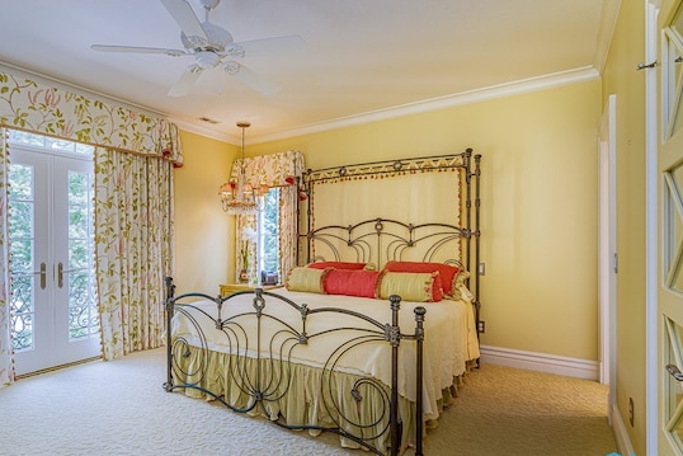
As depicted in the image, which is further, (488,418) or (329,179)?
(329,179)

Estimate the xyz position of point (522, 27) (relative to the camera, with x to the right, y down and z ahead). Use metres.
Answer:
(1.28, -1.42, 3.06)

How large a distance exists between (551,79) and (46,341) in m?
5.40

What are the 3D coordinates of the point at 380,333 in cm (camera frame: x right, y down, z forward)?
(22, 62, 239)

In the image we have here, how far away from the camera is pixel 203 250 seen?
5.42 meters

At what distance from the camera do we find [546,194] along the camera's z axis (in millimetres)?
3999

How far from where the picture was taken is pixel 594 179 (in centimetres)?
381

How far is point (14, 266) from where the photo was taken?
11.8 feet

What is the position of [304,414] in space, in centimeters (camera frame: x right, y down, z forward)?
(-25, 123, 266)

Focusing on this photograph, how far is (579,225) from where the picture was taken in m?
3.85

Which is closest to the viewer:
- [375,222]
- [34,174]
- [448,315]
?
[448,315]

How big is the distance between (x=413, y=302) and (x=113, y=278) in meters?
3.12

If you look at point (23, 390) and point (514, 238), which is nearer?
point (23, 390)

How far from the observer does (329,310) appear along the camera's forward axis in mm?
2523

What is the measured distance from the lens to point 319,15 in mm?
2838

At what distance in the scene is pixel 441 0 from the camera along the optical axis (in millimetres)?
2689

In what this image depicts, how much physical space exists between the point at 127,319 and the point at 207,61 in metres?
3.10

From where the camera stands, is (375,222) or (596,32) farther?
(375,222)

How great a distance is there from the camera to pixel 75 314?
408 cm

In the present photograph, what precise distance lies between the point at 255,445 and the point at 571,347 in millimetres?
2990

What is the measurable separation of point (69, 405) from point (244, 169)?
3592 millimetres

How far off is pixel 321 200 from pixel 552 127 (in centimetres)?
262

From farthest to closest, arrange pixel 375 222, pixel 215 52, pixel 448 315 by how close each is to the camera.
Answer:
pixel 375 222 → pixel 448 315 → pixel 215 52
